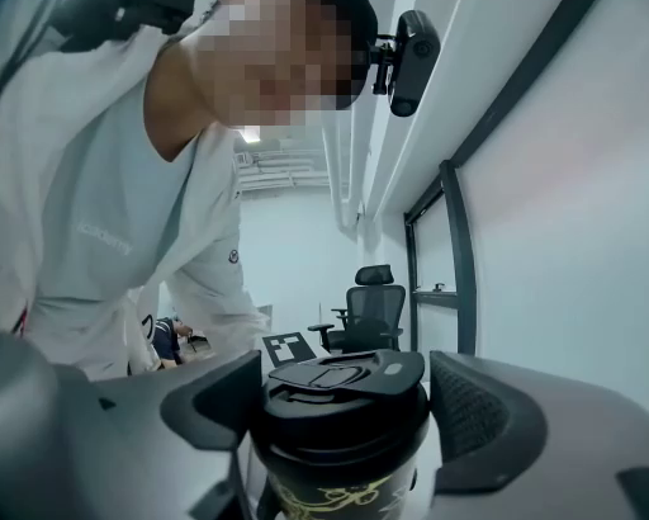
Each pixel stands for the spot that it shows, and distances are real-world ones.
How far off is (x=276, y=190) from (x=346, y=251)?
65.33 inches

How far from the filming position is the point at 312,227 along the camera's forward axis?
10.357 feet

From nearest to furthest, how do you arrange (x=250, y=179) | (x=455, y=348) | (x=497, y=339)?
(x=497, y=339) → (x=455, y=348) → (x=250, y=179)

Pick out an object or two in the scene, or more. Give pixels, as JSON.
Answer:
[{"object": "lid", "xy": [342, 384]}]

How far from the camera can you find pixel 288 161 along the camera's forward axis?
2815mm

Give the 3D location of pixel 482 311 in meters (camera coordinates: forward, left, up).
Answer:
(0.826, -0.849, -0.281)

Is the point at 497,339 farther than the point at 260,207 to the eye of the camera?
No

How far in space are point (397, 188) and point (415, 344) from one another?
4.867ft

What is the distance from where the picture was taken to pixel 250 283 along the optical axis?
3.096m

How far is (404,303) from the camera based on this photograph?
1809 mm

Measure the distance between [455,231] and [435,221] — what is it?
0.429m

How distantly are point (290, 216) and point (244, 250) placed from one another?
99.4 cm

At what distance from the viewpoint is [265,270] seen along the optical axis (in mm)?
3113

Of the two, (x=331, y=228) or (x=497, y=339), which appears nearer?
(x=497, y=339)

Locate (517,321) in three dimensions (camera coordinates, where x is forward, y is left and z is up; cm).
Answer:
(57.7, -83.1, -27.0)

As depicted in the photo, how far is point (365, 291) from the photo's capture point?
153.3 cm

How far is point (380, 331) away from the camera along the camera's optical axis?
1320 mm

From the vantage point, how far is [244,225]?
3271 mm
